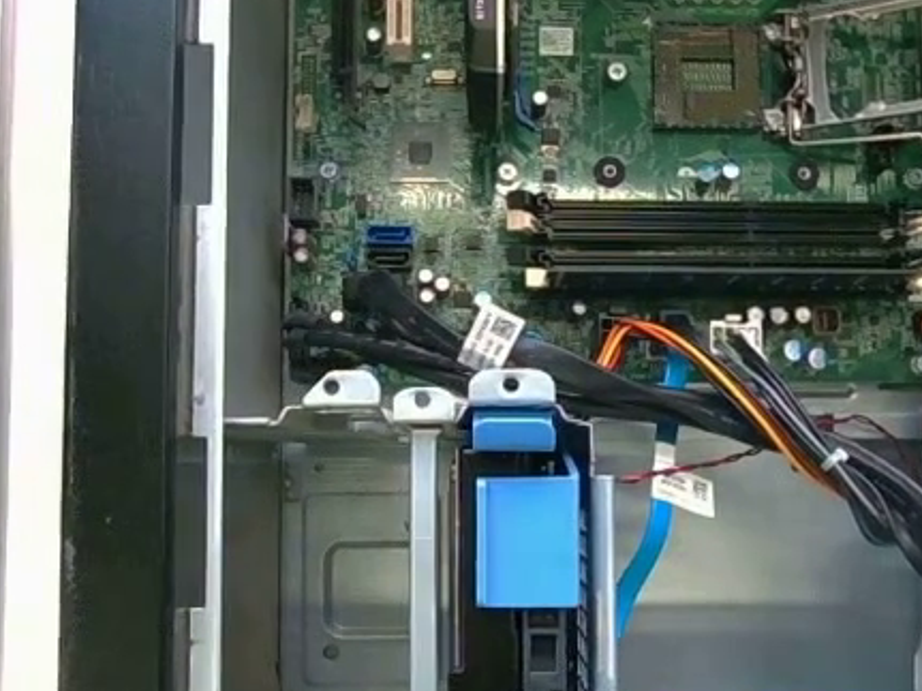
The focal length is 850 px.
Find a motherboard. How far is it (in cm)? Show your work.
Pixel: (544, 75)
Endpoints: (292, 135), (905, 135)
Size in the image = 905 - 292 = 613 px
Physical size ≈ 22.9 cm
Distance = focal length * physical size / size in the image = 850 * 22.9 / 613 = 31.8 cm
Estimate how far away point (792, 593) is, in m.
0.335
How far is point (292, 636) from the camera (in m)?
0.320
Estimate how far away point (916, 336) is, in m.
0.325
